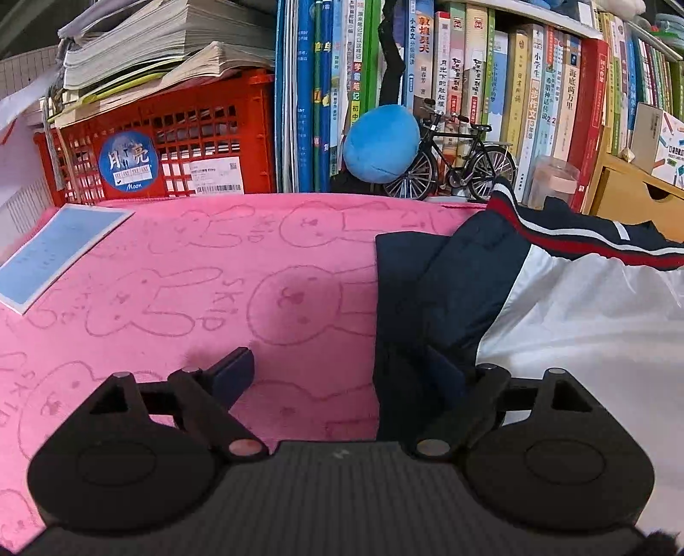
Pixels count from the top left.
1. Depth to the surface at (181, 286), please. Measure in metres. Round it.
0.20 metres.
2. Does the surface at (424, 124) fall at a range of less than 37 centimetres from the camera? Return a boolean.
True
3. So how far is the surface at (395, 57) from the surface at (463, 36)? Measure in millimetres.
81 millimetres.
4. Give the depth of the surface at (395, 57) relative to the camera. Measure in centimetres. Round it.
24 centimetres.
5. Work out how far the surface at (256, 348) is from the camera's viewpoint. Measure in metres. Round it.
0.16 metres.
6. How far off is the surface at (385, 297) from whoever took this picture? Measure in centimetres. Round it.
19 centimetres.
